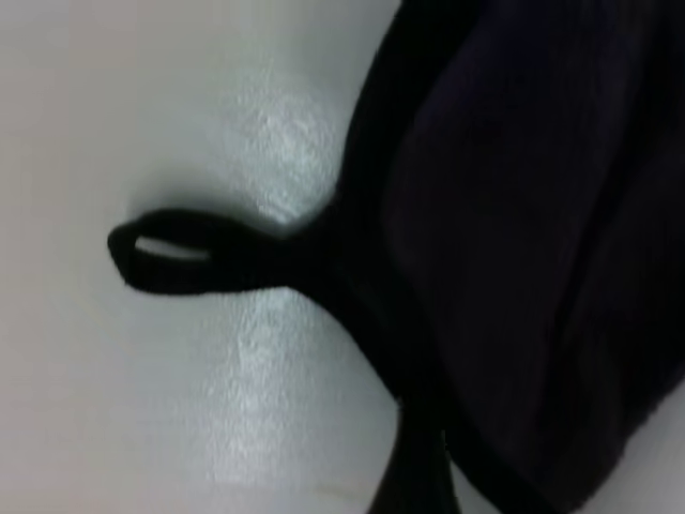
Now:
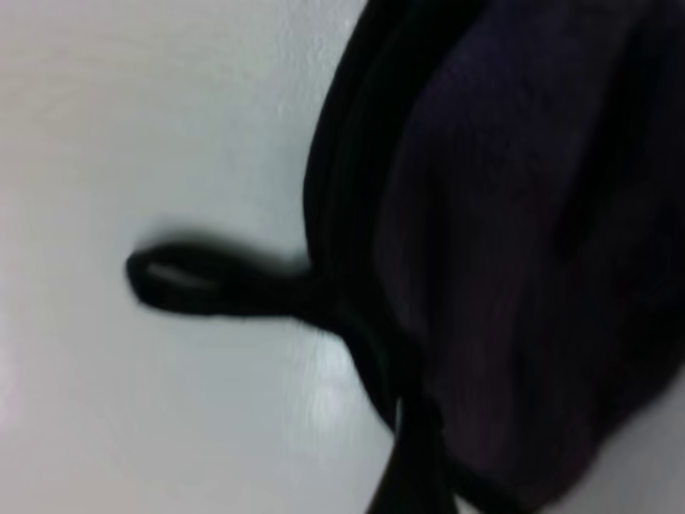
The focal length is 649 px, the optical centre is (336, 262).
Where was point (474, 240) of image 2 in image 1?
[433, 144]
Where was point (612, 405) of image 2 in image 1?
[564, 347]
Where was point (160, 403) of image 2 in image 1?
[64, 347]
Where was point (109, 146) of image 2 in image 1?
[45, 19]
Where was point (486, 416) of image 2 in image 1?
[434, 355]
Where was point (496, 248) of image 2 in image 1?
[454, 155]
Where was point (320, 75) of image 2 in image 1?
out of view
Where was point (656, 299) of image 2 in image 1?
[611, 221]
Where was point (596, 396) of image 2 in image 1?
[549, 335]
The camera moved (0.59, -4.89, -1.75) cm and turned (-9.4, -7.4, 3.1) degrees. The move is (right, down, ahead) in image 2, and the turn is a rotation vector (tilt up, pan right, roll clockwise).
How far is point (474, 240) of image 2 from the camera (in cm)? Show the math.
Same point in image 1: (433, 144)
Lens distortion: small
Corrected for the turn = (433, 144) rotated by (9.4, 7.4, -3.1) degrees = (518, 16)
Shift in y = 16 - 240 = -224 px
Pixels from centre = 16 - 262 = -246 px
Depth = (focal length * move down - pixels from centre * move ahead) / shift = (649 * (-4.89) - (-246) * (-1.75)) / (-224) = (-3173.61 - 430.5) / (-224) = -3604.11 / (-224) = 16.1 cm
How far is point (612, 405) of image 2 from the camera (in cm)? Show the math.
Same point in image 1: (564, 347)
Lens distortion: small
Corrected for the turn = (564, 347) rotated by (9.4, 7.4, -3.1) degrees = (663, 226)
Shift in y = 226 - 405 = -179 px
Pixels from centre = 226 - 262 = -36 px
Depth = (focal length * move down - pixels from centre * move ahead) / shift = (649 * (-4.89) - (-36) * (-1.75)) / (-179) = (-3173.61 - 63) / (-179) = -3236.61 / (-179) = 18.1 cm
